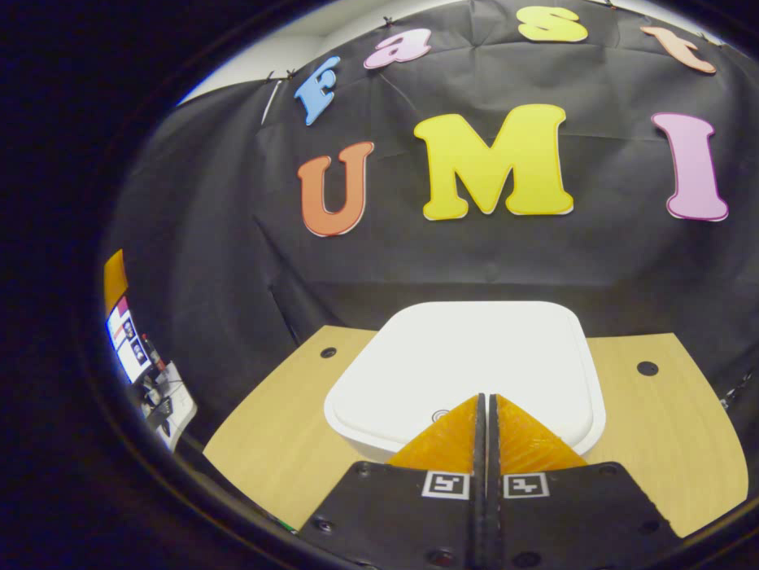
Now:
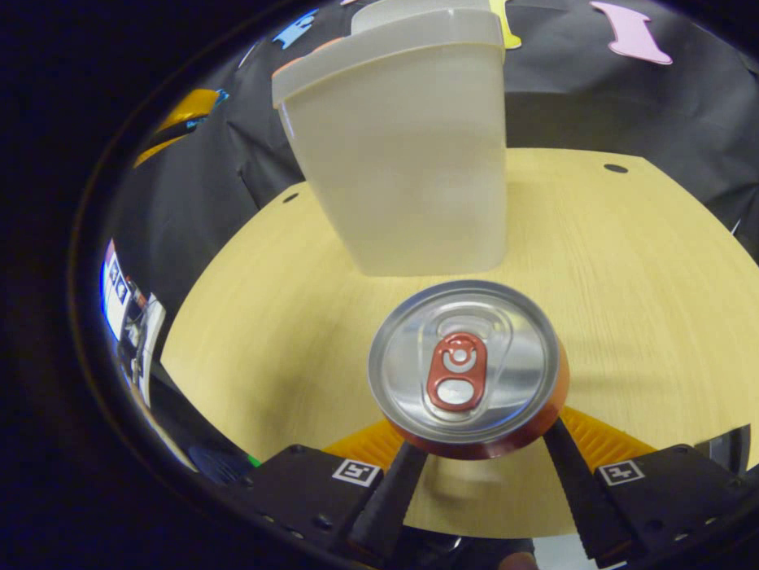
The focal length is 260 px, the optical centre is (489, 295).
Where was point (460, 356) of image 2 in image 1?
out of view
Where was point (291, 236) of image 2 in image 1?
hidden
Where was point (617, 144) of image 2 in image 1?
[651, 326]
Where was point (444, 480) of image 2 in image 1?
out of view
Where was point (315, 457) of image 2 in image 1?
on the gripper
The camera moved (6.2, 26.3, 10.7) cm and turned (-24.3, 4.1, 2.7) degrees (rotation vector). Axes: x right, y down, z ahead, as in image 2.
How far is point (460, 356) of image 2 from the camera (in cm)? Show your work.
In image 1: out of view, so can't triangulate
Depth ≈ 9.1 cm
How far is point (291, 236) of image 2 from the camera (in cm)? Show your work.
In image 1: hidden, so can't triangulate
Depth ≈ 37.9 cm
